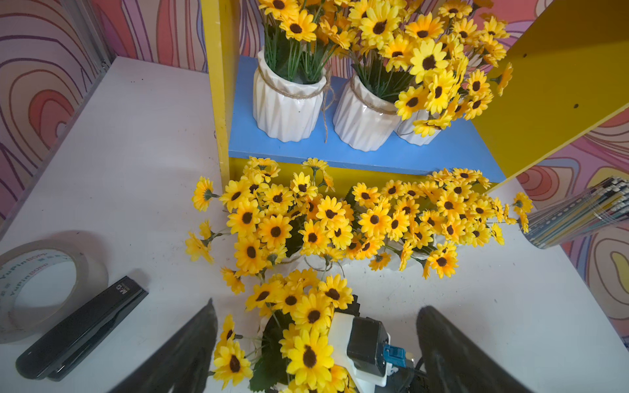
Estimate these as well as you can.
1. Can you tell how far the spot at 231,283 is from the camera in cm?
I'd say 24.3cm.
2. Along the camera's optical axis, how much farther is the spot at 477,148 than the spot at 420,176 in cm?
7.0cm farther.
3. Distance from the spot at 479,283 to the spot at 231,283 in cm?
Roughly 48.4cm.
